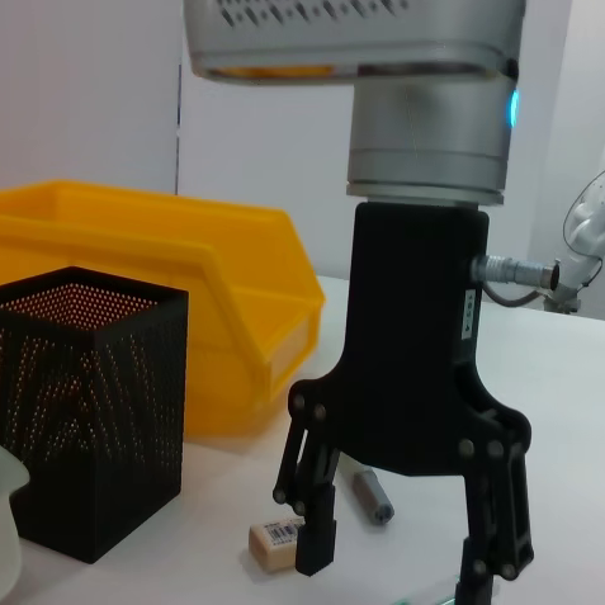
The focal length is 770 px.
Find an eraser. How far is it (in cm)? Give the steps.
Pixel: (277, 539)
Endpoints: (275, 521), (275, 572)
Apparent span = 572 - 521 = 51 px
True span ≈ 2.3 cm
Depth = focal length * true span / apparent span = 770 * 2.3 / 51 = 34.7 cm
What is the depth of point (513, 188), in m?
0.795
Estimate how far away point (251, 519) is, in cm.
38.5
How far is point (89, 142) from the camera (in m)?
0.706
